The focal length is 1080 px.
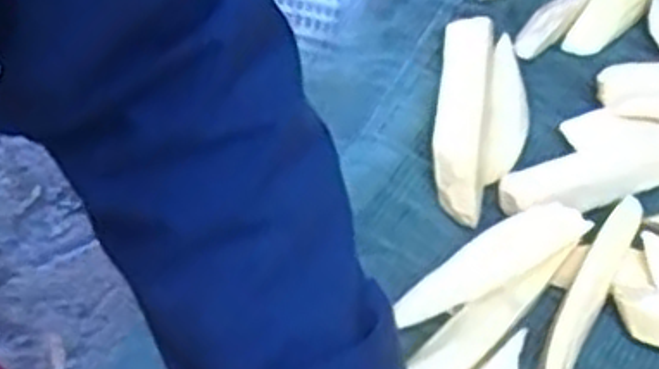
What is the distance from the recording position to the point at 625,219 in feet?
2.132

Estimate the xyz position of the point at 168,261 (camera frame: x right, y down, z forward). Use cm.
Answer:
(-6.3, 3.0, 41.7)

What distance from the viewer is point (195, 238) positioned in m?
0.413

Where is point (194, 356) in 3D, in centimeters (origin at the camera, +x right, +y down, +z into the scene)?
(-5.5, 6.9, 43.4)

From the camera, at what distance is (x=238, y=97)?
40.0cm

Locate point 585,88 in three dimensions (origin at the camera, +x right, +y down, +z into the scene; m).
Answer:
(0.177, -0.066, 0.751)

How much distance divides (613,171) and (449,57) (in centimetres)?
13.2

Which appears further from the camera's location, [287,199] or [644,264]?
[644,264]

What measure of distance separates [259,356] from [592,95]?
0.397m

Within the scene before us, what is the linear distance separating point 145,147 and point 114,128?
0.013 meters

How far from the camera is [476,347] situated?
23.38 inches

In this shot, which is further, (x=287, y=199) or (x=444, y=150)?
(x=444, y=150)

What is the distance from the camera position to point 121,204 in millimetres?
417

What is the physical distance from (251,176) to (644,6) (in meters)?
0.471

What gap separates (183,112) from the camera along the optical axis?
0.397 meters

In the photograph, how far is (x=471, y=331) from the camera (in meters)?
0.598

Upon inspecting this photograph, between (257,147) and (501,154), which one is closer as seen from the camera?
(257,147)

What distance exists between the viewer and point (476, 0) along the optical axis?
787mm

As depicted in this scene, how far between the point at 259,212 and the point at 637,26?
460 mm

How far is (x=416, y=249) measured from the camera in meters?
0.652

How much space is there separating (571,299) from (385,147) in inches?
6.22
